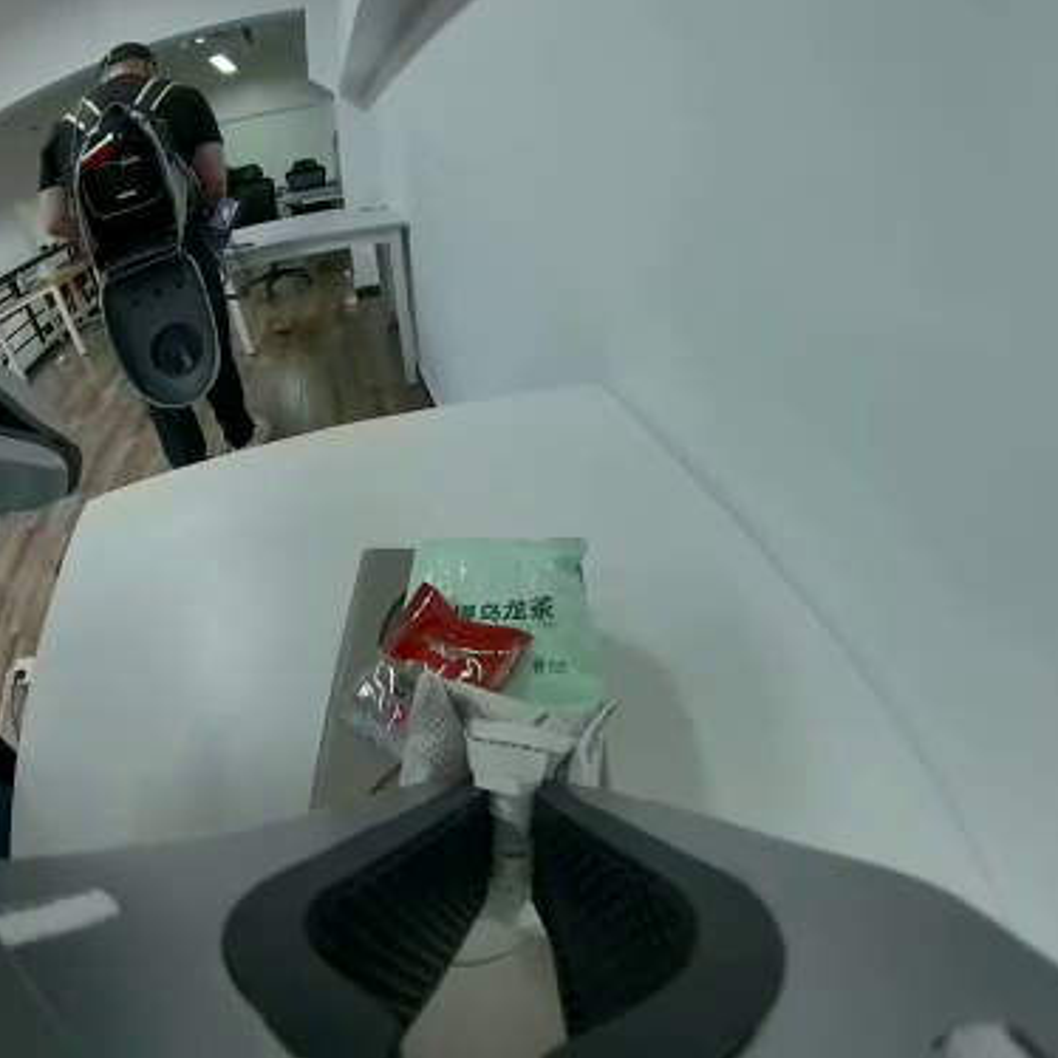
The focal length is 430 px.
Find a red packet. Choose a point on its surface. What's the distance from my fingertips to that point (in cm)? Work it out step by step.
Where the fingertips would meet: at (502, 777), depth ~ 10.7 cm
Red packet: at (454, 646), depth ~ 17.6 cm
Ahead = object depth - fingertip depth = 17.6 - 10.7 = 6.9 cm
Right of the fingertips ~ -2.4 cm
Down from the fingertips ~ -2.3 cm
Straight-line distance = sqrt(ahead**2 + right**2 + down**2) = sqrt(6.9**2 + (-2.4)**2 + (-2.3)**2) = 7.7 cm
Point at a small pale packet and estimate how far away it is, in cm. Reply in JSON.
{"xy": [502, 759], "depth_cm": 10.6}
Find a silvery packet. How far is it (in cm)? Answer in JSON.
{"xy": [380, 700], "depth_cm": 17.3}
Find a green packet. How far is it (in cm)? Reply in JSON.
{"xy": [513, 609], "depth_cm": 19.4}
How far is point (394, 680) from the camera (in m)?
0.176
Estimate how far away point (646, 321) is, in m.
0.387
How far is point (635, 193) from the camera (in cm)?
32.9
